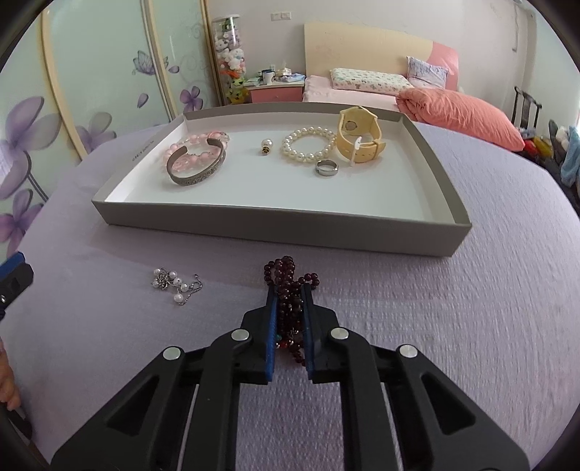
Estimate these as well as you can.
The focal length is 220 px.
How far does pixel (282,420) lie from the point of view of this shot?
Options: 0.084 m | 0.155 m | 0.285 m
0.084 m
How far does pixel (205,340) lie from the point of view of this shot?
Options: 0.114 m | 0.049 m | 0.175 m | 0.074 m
0.114 m
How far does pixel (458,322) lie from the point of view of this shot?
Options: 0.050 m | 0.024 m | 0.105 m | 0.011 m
0.105 m
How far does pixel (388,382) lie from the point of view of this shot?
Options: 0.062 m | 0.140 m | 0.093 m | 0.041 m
0.062 m
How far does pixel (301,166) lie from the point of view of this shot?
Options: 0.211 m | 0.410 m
0.211 m
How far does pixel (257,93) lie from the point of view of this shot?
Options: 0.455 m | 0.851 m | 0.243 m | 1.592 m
1.592 m
